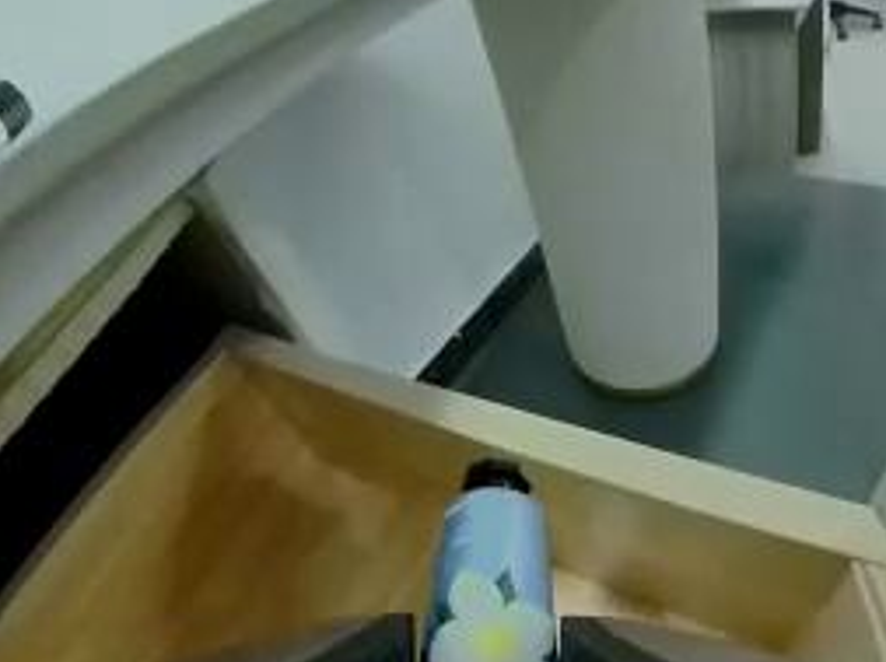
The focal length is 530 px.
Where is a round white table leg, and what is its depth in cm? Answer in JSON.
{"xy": [597, 50], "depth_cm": 53.4}
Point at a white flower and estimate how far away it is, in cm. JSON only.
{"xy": [495, 646], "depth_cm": 9.7}
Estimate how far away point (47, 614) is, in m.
0.183
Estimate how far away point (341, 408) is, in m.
0.219
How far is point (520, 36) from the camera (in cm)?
55.7
